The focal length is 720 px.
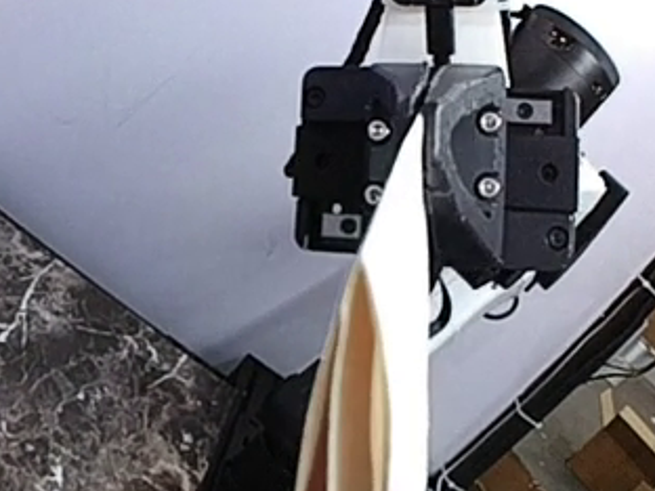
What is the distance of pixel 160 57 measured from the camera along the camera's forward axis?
0.709m

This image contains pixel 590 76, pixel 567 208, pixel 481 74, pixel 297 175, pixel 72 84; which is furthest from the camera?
pixel 72 84

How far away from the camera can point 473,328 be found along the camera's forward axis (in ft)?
2.569

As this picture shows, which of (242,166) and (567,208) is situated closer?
(567,208)

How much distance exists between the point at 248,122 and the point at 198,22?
115 millimetres

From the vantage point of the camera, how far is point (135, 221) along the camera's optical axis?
76.8 cm

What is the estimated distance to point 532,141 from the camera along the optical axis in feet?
0.799

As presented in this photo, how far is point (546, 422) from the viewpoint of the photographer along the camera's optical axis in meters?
3.701

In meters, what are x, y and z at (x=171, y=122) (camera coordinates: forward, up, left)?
(0.730, 0.128, 0.162)

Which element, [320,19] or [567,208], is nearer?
[567,208]

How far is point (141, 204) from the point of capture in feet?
2.494

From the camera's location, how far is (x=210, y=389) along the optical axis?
71.9cm

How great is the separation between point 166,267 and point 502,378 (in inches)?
15.76

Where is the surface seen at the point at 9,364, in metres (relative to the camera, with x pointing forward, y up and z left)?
(0.551, -0.099, 0.262)

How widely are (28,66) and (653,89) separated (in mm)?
662

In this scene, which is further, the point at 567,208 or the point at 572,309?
the point at 572,309

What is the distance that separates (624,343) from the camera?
75.6 cm

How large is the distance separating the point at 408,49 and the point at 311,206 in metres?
0.069

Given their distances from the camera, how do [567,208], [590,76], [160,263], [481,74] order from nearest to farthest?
[481,74] < [567,208] < [590,76] < [160,263]

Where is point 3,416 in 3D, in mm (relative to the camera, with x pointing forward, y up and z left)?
(502, -132, 246)

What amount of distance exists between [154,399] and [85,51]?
368mm

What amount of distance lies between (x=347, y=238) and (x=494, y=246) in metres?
0.058

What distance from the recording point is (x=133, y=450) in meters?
0.577
